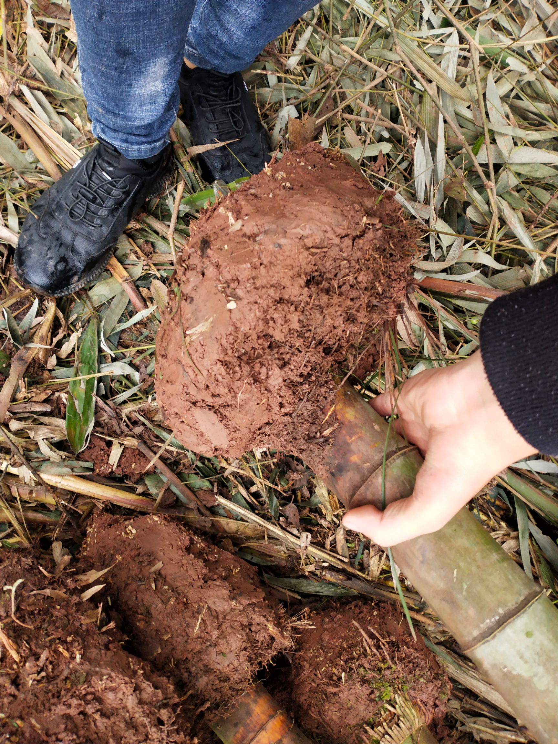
### What size is the clump of red clay soil near <280, 306> along its longest edge?
[A] 15.9 in
[B] 24.1 in
[C] 10.5 in
[D] 36.5 in
[C]

### What's the distance to the clump of red clay soil near <280, 306> from the camera position?
[A] 31.9 in
[B] 19.1 in
[B]

### Edge to edge, how wide is the black sneaker near <85, 217>?
[A] 8.9 in
[B] 2.0 in
[C] 18.7 in
[D] 4.2 in
[D]

### Looking at the clump of red clay soil near <280, 306>, how wide is it?
[A] 7.1 in
[B] 11.0 in
[A]

### Distance of the black sneaker near <85, 217> from the lens?
[A] 29.0 in
[B] 53.2 in
[C] 97.6 in
[A]

